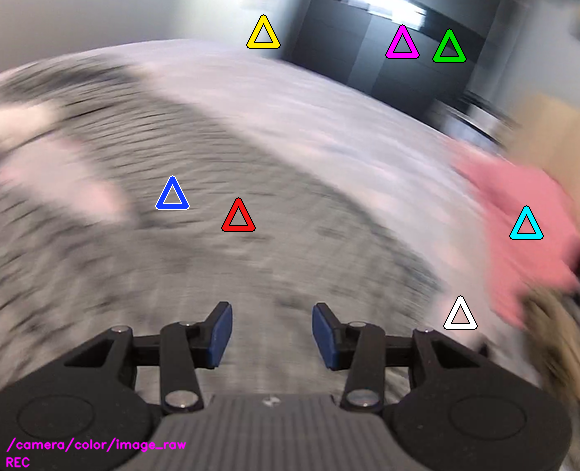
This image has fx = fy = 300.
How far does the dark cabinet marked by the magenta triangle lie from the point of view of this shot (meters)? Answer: approximately 1.919 m
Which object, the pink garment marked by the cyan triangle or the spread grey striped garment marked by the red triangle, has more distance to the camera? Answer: the pink garment
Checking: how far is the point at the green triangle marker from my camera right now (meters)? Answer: approximately 1.809 m
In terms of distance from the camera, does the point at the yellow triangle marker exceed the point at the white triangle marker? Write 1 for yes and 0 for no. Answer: 1
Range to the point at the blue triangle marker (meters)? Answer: approximately 0.336 m
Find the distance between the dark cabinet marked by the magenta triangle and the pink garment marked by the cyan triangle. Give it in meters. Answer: approximately 1.997 m
